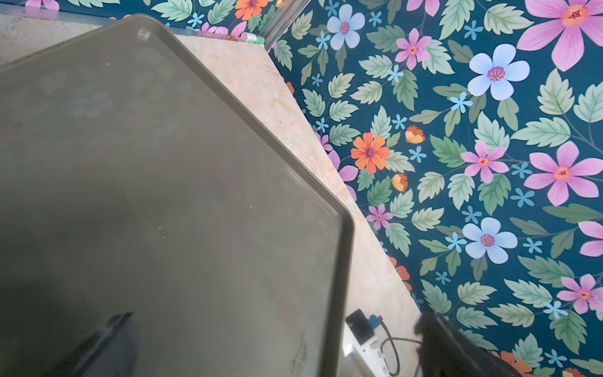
How far off is point column 154, row 261 from whoever took this picture? Use cm. A rough figure will do.
13 centimetres.

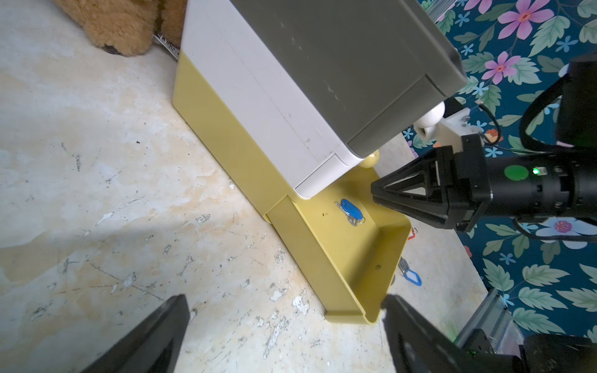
How far off is point column 289, row 227 from whoever took this picture? Use cm. A rough figure will do.
24 centimetres.

